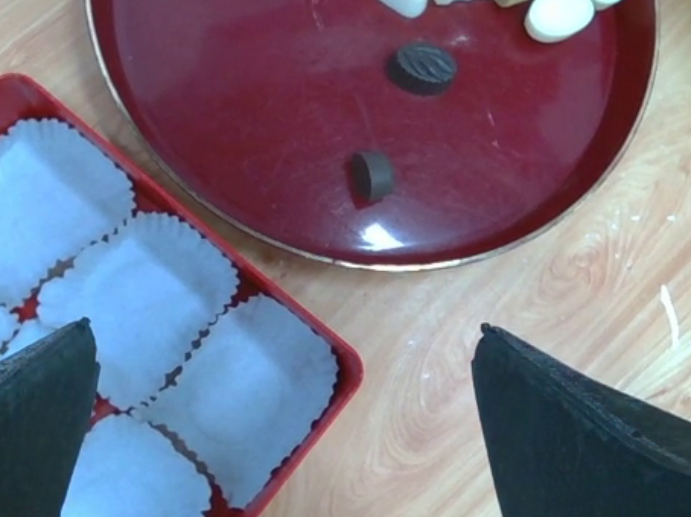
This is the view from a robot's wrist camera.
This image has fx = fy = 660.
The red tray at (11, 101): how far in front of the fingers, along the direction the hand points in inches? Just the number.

6.2

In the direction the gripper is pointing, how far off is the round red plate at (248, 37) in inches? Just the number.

9.1

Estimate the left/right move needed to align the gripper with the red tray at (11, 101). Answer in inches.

left 4.8

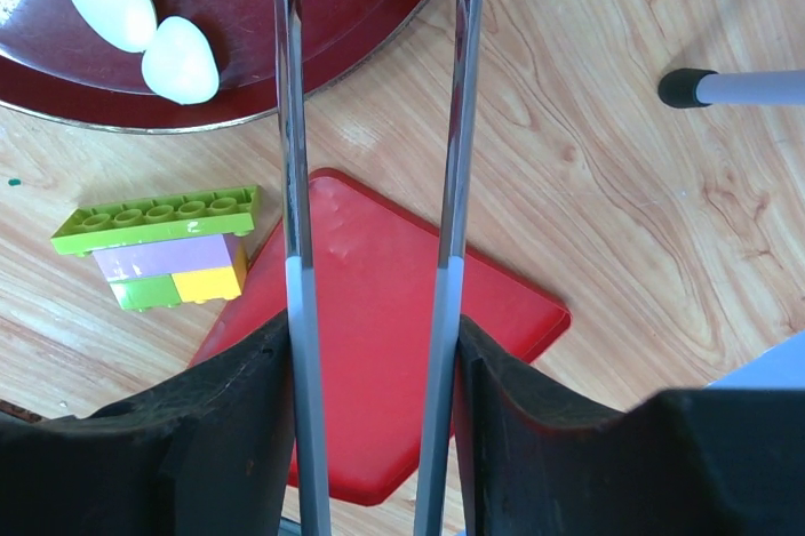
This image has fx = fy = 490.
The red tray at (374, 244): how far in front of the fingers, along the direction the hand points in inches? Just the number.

4.4

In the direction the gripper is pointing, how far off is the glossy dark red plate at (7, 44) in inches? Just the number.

4.8

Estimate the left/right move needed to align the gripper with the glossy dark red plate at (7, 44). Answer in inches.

left 6.4

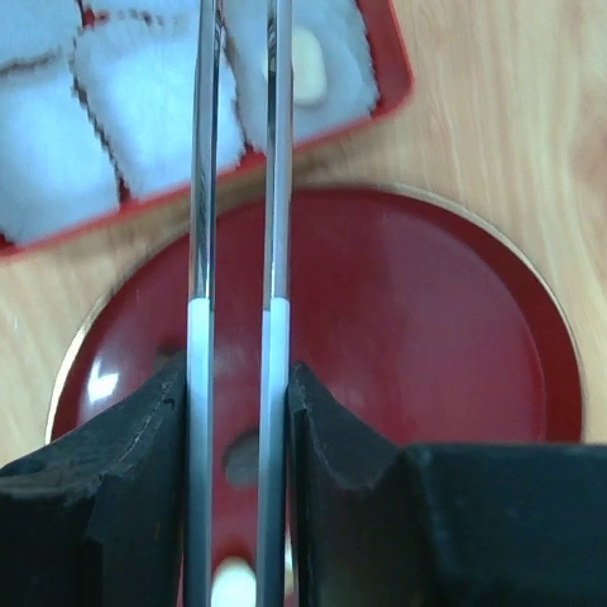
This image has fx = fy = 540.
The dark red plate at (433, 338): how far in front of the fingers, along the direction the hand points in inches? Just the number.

4.1

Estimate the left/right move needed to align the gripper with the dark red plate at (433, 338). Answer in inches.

right 4.1

